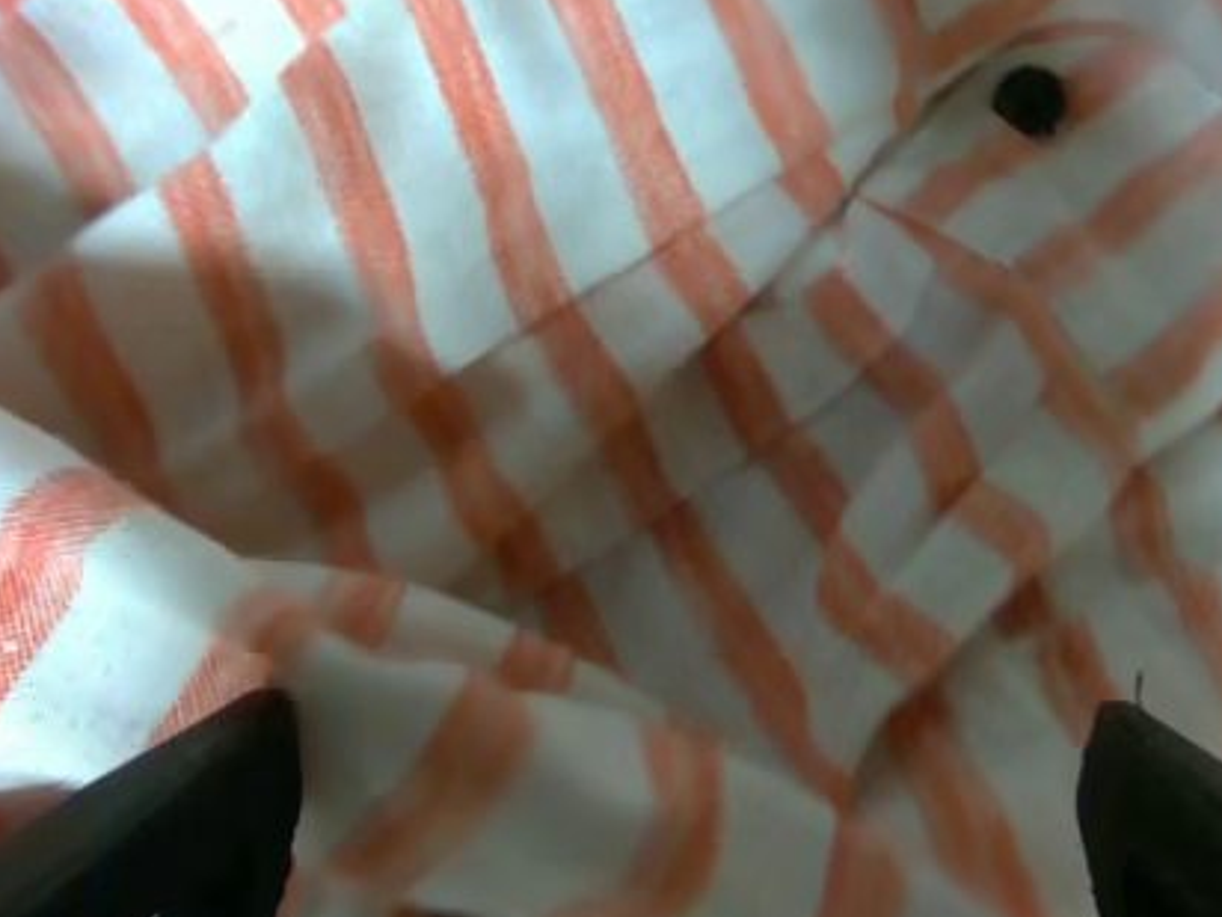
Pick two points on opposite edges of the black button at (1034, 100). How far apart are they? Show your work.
Physical size ≈ 1.3 cm
Endpoints: (1003, 76), (1062, 121)
Size in the image = √((1062 - 1003)² + (121 - 76)²) = 74 px
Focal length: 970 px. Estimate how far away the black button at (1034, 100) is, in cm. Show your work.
Depth = focal length · physical size / size in the image = 970 · 1.3 / 74 = 17.0 cm
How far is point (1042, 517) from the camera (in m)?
0.153
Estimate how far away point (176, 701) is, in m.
0.095
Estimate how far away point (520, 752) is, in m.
0.105
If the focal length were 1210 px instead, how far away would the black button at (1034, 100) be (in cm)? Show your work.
Depth = focal length · physical size / size in the image = 1210 · 1.3 / 74 = 21.3 cm
